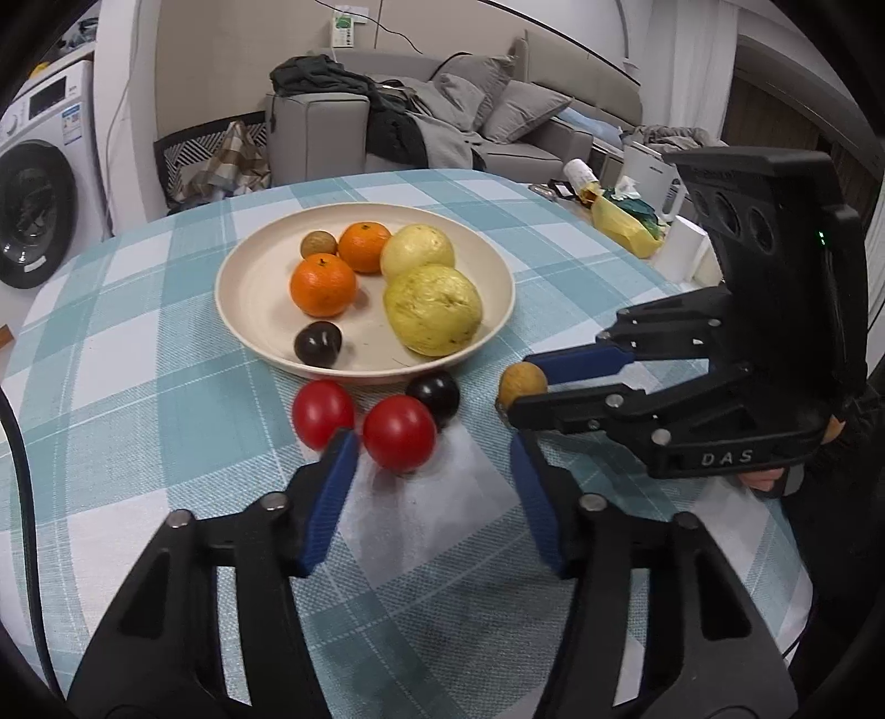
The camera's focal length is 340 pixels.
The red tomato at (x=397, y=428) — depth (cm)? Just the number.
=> 13.0
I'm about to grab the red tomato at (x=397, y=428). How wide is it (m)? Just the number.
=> 0.030
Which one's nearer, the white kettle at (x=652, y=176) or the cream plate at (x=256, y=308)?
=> cream plate
